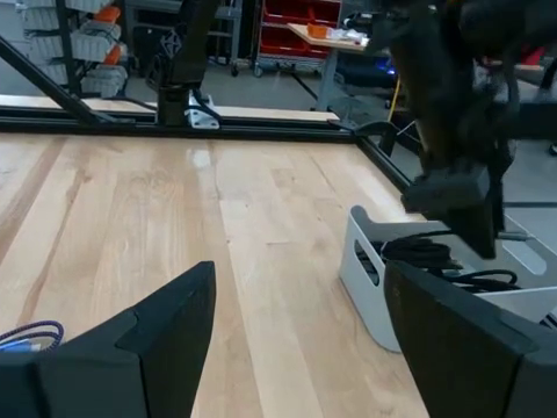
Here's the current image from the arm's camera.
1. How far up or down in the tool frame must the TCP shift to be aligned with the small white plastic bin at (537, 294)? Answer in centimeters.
Down: 13cm.
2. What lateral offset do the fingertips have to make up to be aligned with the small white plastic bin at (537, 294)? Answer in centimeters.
Right: 23cm.
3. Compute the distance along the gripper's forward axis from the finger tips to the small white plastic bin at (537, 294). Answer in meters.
0.18m.
